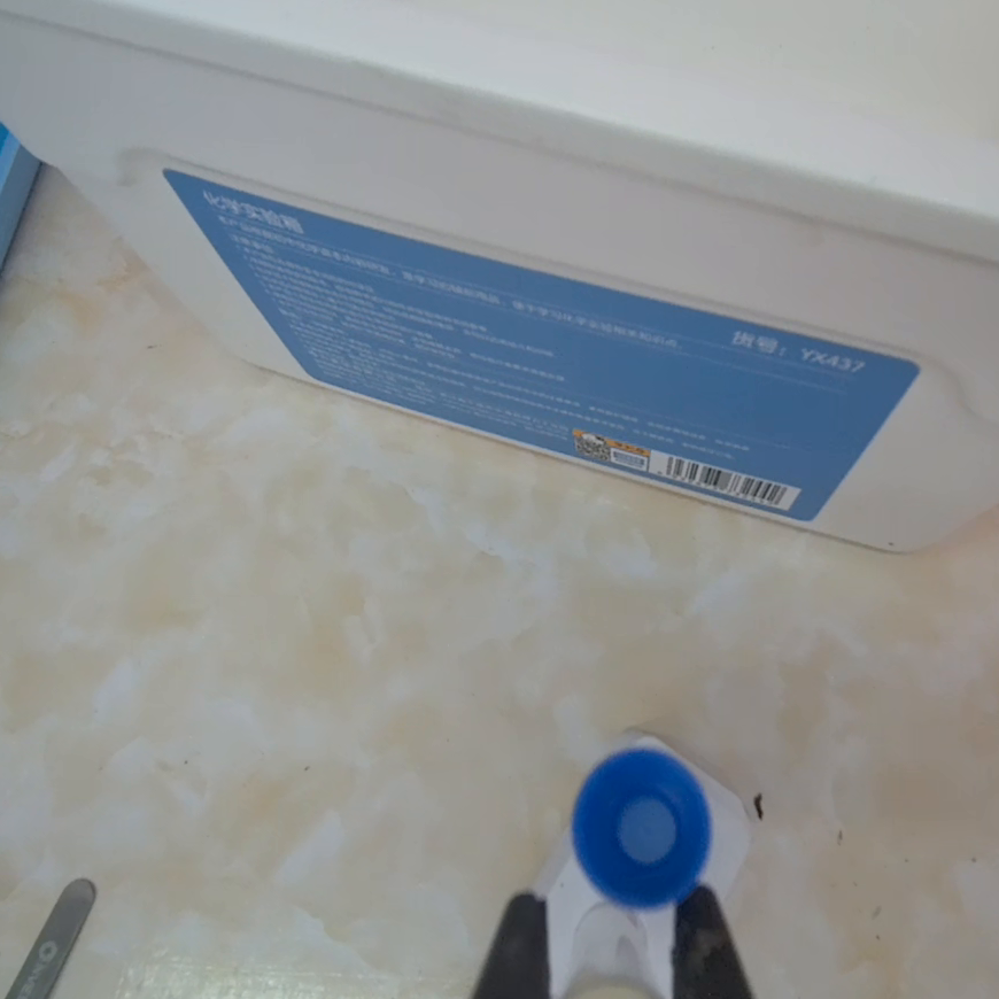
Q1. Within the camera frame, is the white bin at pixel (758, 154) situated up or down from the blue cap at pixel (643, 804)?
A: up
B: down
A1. A: up

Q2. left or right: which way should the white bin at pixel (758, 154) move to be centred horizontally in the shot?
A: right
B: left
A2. B: left

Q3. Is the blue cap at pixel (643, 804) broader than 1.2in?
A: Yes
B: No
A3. B: No

